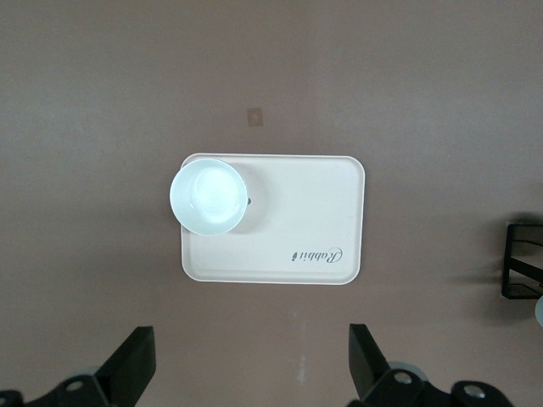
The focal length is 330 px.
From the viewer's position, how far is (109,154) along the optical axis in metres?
0.555

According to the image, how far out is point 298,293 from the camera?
58.0cm

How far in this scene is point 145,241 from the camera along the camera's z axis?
57.3 cm

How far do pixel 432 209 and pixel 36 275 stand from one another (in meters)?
0.707

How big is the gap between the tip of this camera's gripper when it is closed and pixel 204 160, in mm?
378

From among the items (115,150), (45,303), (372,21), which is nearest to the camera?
(372,21)

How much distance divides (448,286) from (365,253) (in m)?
0.160

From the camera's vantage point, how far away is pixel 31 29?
20.92 inches

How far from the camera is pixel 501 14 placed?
514 mm

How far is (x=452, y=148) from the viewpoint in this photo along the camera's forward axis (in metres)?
0.542

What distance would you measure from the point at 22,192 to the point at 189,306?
352 mm

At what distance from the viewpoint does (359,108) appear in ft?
1.762

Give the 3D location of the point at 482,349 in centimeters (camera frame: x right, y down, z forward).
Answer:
(37.5, 25.7, 58.6)

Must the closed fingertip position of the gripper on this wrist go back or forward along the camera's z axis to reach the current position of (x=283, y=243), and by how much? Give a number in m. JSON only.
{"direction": "forward", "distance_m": 0.403}

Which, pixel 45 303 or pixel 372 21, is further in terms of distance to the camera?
pixel 45 303

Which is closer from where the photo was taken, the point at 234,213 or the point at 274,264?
the point at 234,213

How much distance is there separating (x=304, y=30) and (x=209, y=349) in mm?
572

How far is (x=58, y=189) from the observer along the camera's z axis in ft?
1.852

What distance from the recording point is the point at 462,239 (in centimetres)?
56.2

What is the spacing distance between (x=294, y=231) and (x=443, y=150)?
28.2 centimetres

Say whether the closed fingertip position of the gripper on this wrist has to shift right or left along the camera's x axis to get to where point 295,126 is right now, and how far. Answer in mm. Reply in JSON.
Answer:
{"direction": "right", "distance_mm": 46}

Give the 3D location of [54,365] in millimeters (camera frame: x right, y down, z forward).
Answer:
(-409, 296, 607)

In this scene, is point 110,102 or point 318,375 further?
point 318,375

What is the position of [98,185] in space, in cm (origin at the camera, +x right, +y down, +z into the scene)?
(-30.1, -3.8, 56.2)

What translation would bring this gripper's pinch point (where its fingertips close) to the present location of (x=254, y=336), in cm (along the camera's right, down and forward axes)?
(-2.6, 17.1, 42.7)

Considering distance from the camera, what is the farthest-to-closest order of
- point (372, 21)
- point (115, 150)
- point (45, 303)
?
point (45, 303)
point (115, 150)
point (372, 21)

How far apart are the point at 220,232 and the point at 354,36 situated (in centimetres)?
37.8
